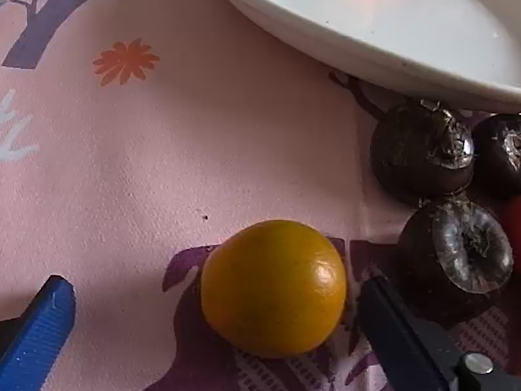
Rotate the picture 270 degrees clockwise. Does the dark wrinkled fruit at [452, 249] end up below or above the smooth yellow-orange citrus at [273, 287]?
=> above
From the camera's spot, on which side of the smooth yellow-orange citrus at [273, 287] should I tell someone to look for the dark wrinkled fruit at [452, 249], right or left?
=> right
